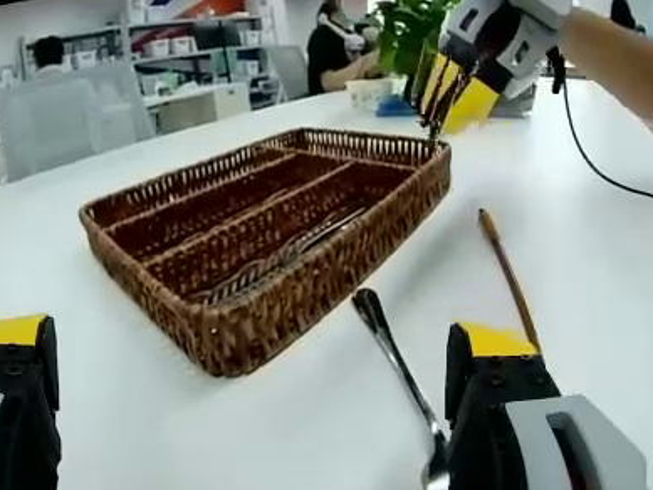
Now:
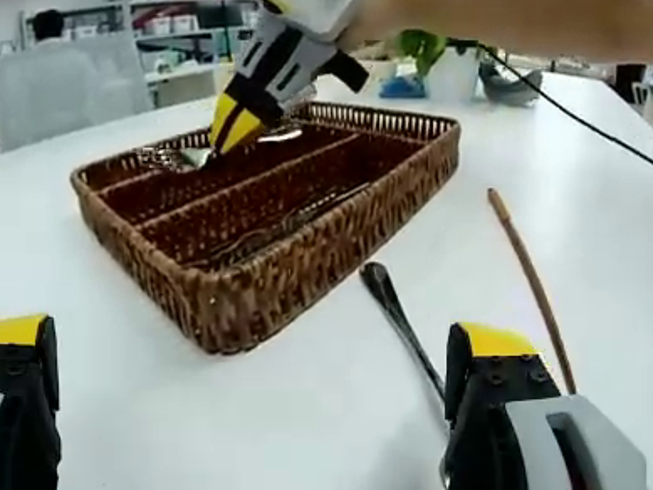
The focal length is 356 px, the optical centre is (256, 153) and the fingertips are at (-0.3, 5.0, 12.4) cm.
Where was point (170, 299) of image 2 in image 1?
[176, 329]
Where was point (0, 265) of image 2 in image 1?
[14, 297]
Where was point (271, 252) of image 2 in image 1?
[265, 287]
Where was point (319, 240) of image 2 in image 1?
[311, 272]
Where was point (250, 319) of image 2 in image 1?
[250, 346]
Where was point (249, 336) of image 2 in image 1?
[249, 360]
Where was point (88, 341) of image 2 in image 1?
[98, 368]
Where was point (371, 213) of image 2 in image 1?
[361, 243]
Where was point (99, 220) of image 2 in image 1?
[108, 257]
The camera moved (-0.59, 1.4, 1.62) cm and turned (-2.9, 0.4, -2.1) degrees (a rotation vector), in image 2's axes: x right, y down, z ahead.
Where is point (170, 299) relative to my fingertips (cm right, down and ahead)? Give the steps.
Same point in image 1: (176, 329)
Lens distortion: too large to triangulate
Estimated depth ≈ 17.4 cm
Right of the camera ≈ -4.6 cm
Down from the camera ≈ 7.8 cm
From the fingertips = (right, down, depth) − fingertips = (-4.6, 7.8, 17.4) − (-0.3, 5.0, 12.4) = (-4.3, 2.8, 5.0) cm
Would closing now pinch that exact spot? no
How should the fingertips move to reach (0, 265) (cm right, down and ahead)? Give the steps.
Same point in image 1: (14, 297)
Lens distortion: too large to triangulate
Estimated depth ≈ 24.2 cm
Right of the camera ≈ -22.6 cm
Down from the camera ≈ 9.9 cm
From the fingertips = (right, down, depth) − fingertips = (-22.6, 9.9, 24.2) − (-0.3, 5.0, 12.4) = (-22.3, 4.9, 11.8) cm
Would closing now pinch that exact spot? no
